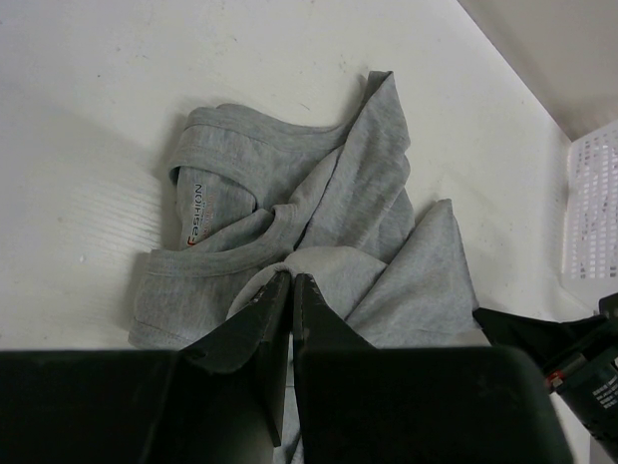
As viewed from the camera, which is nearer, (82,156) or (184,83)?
(82,156)

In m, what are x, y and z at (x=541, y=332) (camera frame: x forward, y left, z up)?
(0.386, -0.233, -0.101)

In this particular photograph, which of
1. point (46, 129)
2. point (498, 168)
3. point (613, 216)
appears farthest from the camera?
point (613, 216)

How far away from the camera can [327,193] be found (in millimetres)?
334

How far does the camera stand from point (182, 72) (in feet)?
0.881

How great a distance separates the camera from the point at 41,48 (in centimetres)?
21.9

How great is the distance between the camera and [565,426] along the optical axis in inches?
23.61

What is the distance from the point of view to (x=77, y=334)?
21.6 cm

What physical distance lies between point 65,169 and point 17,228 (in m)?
0.041

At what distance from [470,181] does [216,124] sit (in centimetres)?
34.5

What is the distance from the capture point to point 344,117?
36.0cm

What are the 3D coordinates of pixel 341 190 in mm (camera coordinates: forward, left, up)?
(345, -29, 37)

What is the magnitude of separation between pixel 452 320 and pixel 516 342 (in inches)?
2.82

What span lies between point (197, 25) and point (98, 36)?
0.071 meters

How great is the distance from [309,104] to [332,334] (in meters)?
0.284

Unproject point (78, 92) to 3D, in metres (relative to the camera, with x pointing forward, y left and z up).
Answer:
(0.228, 0.137, 0.083)

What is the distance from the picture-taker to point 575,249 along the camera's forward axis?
2.045ft

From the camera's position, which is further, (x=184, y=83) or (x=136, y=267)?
(x=184, y=83)

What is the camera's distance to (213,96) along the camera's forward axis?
282 millimetres

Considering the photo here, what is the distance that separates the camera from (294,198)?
302 millimetres

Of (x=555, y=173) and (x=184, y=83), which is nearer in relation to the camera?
(x=184, y=83)

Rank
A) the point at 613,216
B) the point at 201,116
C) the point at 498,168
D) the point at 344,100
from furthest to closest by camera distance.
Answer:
the point at 613,216 > the point at 498,168 > the point at 344,100 > the point at 201,116

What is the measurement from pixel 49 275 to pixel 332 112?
254 millimetres
